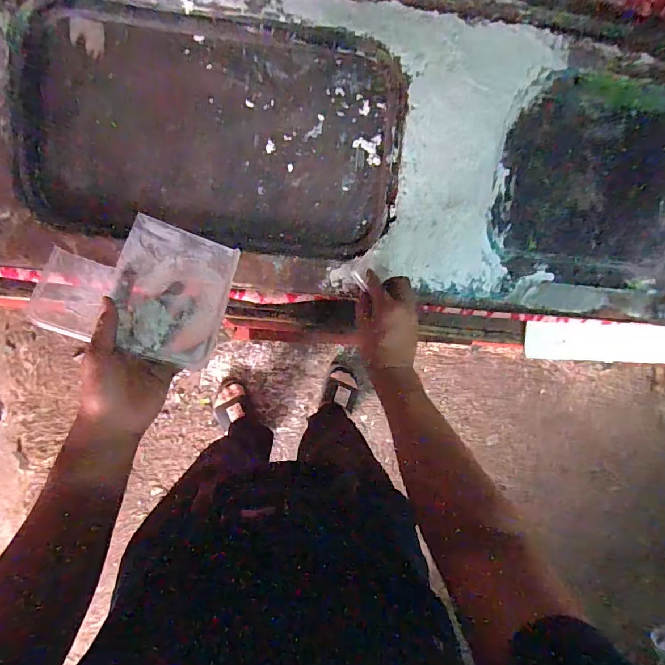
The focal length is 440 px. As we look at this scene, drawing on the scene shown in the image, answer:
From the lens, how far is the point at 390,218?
592 millimetres

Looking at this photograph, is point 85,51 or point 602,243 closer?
point 85,51

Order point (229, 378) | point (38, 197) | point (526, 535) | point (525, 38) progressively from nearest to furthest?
1. point (38, 197)
2. point (525, 38)
3. point (229, 378)
4. point (526, 535)

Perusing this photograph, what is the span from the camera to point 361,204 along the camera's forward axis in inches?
23.69

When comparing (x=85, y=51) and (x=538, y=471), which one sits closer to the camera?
(x=85, y=51)

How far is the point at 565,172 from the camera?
629 mm

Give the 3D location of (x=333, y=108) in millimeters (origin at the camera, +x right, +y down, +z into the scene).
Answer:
(-1, -283, 587)

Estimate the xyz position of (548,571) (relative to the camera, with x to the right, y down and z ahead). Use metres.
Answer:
(0.690, 0.773, 1.390)

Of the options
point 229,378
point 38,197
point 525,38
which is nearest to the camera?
point 38,197

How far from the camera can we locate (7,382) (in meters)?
1.18

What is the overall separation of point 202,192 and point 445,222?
0.32 metres

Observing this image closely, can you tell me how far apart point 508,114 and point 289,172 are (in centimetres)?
29.4

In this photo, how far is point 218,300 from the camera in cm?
46.5

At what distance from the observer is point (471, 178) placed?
1.997 ft

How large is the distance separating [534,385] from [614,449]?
0.38 meters

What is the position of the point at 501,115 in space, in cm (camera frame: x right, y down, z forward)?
(21.5, -27.7, 60.7)

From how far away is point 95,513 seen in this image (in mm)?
366

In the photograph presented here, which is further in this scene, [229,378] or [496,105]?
[229,378]

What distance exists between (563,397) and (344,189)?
1.18m

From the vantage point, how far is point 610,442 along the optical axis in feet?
4.87

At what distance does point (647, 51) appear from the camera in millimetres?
621

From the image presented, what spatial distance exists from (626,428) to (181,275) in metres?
1.56

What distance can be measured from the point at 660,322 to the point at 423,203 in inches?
15.51
